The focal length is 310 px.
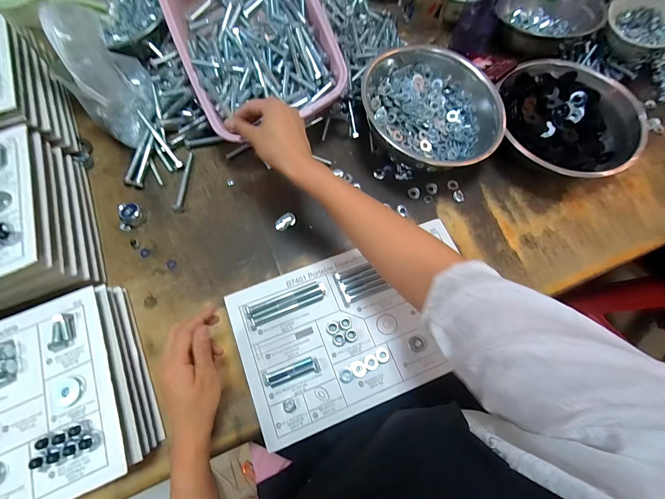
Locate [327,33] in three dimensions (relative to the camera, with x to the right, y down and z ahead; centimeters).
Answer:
(-0.7, -35.2, 49.7)

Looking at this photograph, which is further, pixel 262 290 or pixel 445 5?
pixel 445 5

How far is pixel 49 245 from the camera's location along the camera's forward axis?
1.290ft

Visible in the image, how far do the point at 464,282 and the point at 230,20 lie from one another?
585 millimetres

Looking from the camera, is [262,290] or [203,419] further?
[262,290]

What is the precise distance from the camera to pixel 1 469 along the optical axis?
12.91 inches

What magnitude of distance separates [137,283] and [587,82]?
876mm

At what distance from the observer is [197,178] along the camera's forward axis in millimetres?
547

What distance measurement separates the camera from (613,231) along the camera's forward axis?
0.539m

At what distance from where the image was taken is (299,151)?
1.216 ft

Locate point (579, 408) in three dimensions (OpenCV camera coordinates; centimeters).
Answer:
(15.2, 9.8, 18.8)

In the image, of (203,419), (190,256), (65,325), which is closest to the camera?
(203,419)

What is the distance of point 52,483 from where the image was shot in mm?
323

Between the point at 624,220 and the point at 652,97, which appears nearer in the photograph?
the point at 624,220

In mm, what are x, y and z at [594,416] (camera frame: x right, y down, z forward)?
(155, 99, 181)

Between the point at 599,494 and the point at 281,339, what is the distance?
0.370m

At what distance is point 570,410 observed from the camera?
0.191 metres

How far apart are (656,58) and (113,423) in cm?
116.8

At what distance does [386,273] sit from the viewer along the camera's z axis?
1.211ft

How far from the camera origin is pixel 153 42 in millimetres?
593

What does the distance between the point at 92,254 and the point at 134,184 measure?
13.8 centimetres

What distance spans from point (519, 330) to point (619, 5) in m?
0.810

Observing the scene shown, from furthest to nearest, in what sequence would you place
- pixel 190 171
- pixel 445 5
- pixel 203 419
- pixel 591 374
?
pixel 445 5 > pixel 190 171 > pixel 203 419 > pixel 591 374
